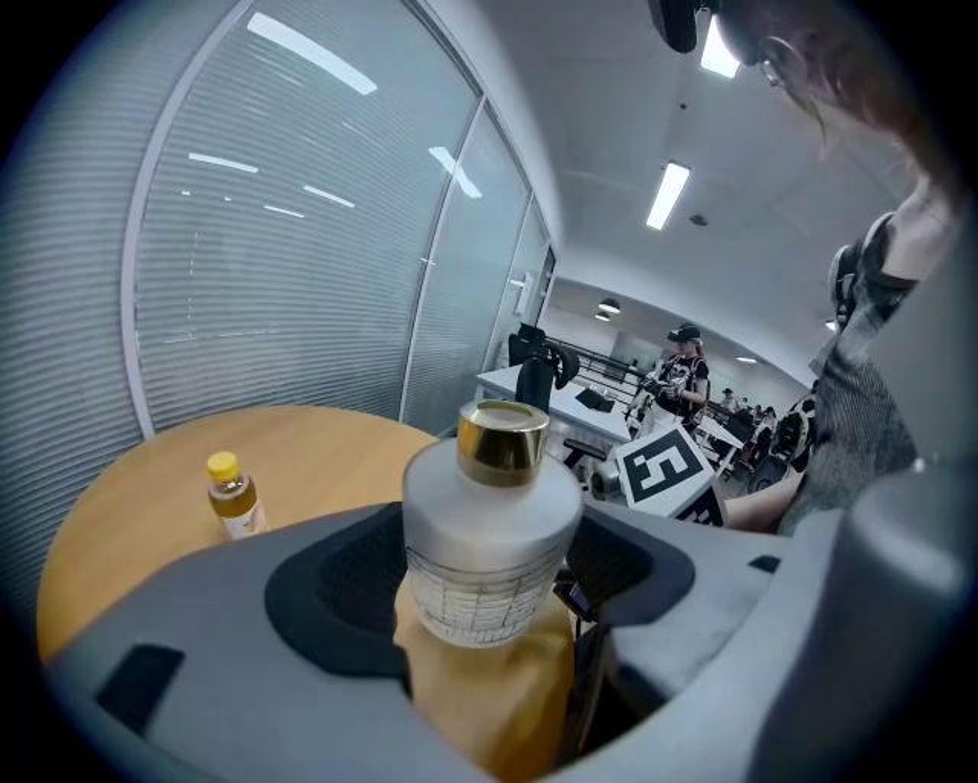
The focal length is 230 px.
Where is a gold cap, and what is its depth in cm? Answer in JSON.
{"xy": [500, 436], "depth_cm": 5.7}
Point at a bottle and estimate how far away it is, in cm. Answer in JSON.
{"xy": [494, 510], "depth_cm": 6.0}
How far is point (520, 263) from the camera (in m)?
2.117
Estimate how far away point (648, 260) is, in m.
2.964
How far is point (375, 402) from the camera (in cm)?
109.7
